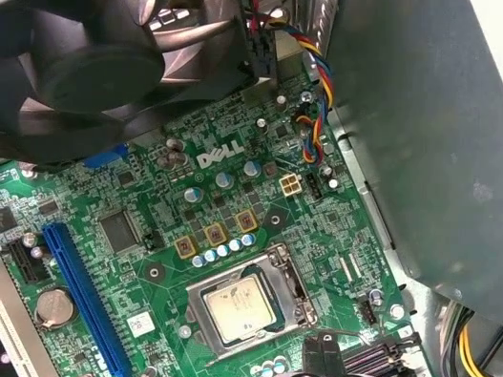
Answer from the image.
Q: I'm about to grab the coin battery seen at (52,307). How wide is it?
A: About 22 millimeters
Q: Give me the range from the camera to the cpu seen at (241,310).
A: About 212 millimeters
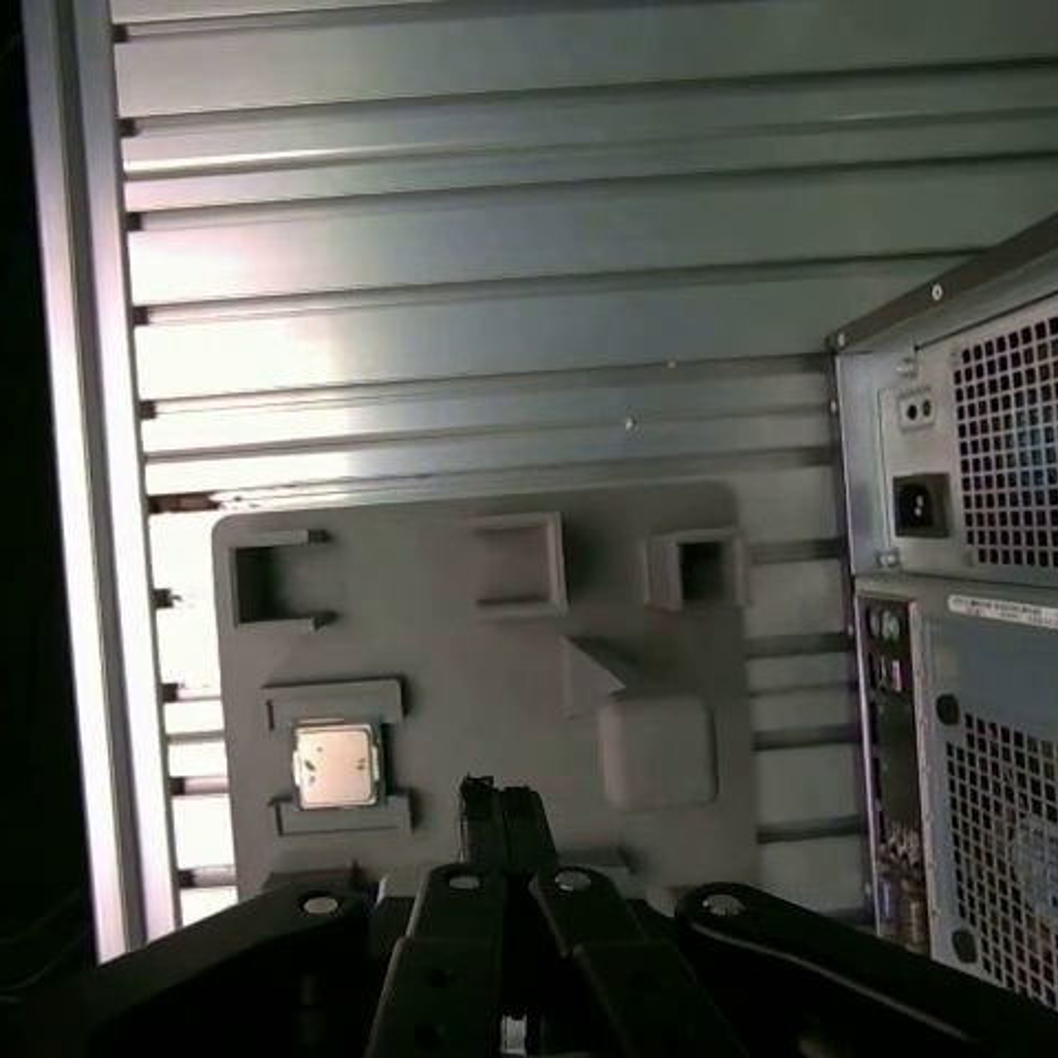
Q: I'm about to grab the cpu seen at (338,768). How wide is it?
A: About 35 millimeters
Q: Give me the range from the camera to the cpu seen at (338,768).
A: About 349 millimeters
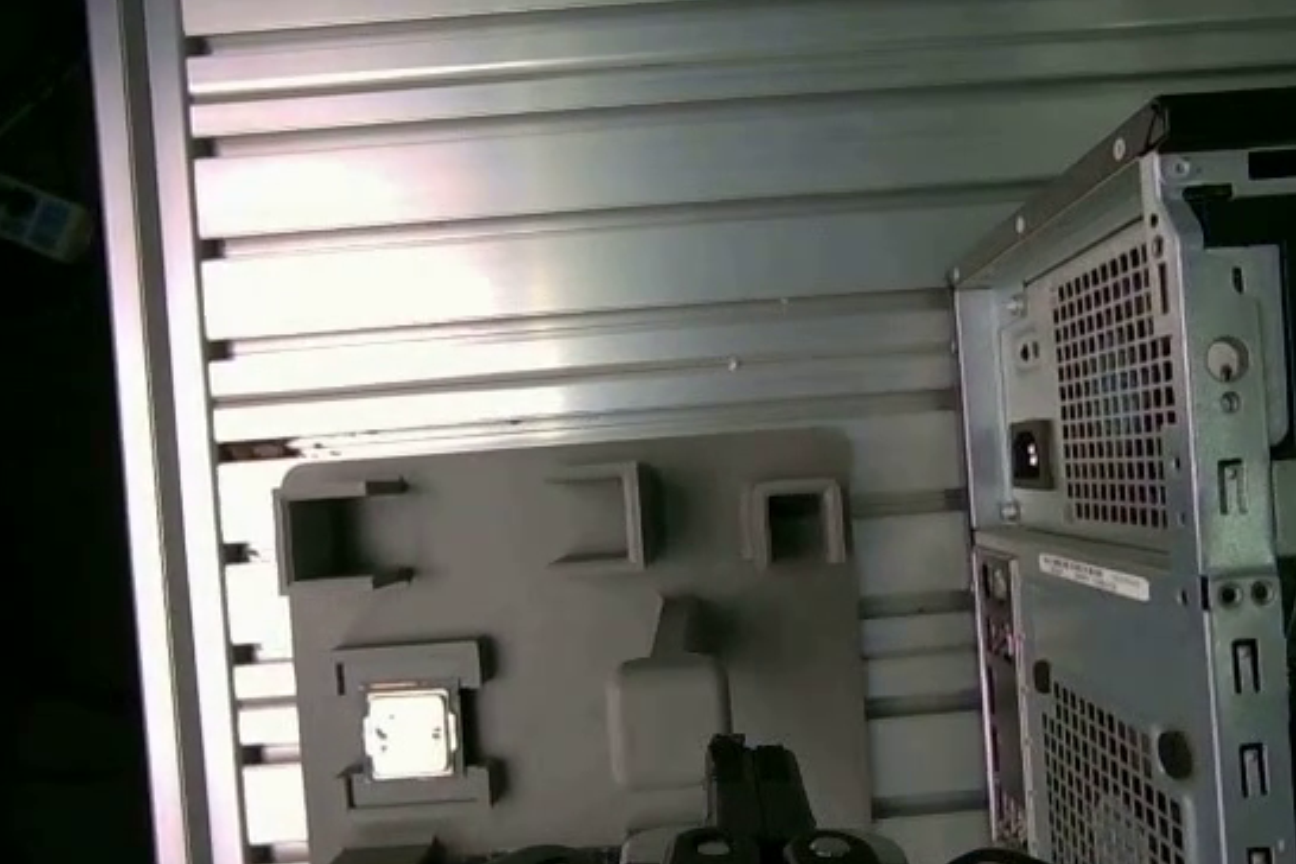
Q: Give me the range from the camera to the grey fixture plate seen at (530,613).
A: About 362 millimeters
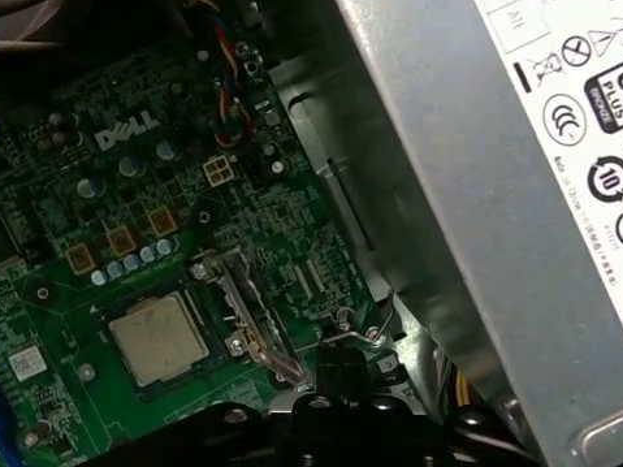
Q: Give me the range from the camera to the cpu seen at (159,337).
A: About 212 millimeters
